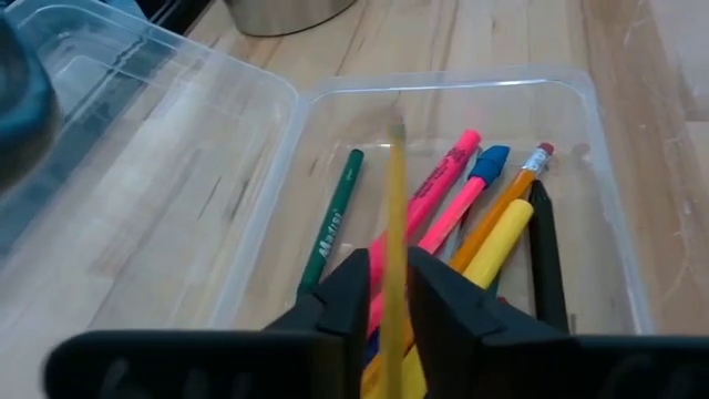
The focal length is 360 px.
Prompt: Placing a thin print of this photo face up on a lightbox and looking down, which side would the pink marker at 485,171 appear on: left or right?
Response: right

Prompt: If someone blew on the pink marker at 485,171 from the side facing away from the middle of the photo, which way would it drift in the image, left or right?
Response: left

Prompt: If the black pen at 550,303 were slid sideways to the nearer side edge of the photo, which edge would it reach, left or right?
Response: right

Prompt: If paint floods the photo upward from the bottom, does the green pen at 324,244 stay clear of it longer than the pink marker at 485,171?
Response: no

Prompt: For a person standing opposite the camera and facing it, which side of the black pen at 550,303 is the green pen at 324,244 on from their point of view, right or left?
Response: right

